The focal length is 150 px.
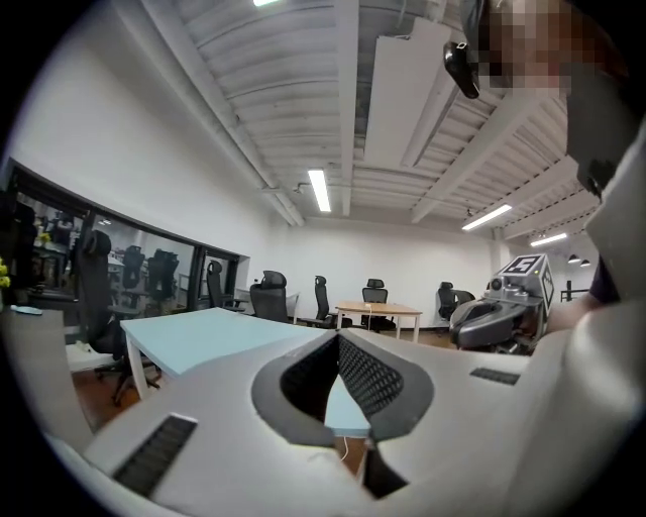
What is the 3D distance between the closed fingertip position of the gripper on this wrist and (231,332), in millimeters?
887

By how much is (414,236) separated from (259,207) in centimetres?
352.3

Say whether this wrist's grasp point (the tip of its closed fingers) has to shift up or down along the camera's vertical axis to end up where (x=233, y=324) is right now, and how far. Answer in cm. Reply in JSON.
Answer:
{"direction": "down", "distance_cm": 39.4}

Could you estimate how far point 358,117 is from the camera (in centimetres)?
139.1

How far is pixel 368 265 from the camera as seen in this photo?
10.773 ft

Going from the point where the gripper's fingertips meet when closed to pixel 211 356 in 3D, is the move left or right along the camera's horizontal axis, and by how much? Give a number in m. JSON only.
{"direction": "left", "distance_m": 0.479}

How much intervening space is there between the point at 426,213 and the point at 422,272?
130.6cm

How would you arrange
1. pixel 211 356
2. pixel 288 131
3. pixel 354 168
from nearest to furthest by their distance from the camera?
pixel 211 356 < pixel 288 131 < pixel 354 168

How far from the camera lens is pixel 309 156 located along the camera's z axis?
2.10 metres

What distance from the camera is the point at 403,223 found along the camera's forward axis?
134.00 inches

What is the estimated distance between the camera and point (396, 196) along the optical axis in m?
2.94

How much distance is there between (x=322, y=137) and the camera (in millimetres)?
1750

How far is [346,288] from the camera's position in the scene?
3.21 m

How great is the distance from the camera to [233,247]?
7.482 ft

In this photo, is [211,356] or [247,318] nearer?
[211,356]

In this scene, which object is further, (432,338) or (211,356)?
(432,338)

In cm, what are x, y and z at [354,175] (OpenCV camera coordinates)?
(34.8, -135.6, 247.4)

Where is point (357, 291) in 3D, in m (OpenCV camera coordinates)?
(0.496, 0.834, 3.189)

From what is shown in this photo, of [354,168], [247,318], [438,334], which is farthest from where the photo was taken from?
[438,334]

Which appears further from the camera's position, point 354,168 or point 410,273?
point 410,273

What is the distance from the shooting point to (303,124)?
1.55 m

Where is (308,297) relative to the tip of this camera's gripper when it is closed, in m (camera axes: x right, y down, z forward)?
(-0.585, 0.927, 3.106)

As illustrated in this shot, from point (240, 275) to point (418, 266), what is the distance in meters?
3.79

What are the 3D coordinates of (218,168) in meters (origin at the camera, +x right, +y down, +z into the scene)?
(-1.664, -1.212, 1.693)

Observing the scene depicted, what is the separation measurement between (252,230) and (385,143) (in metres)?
2.70

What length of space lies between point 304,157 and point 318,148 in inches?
11.68

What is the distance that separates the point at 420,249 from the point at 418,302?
1.20 meters
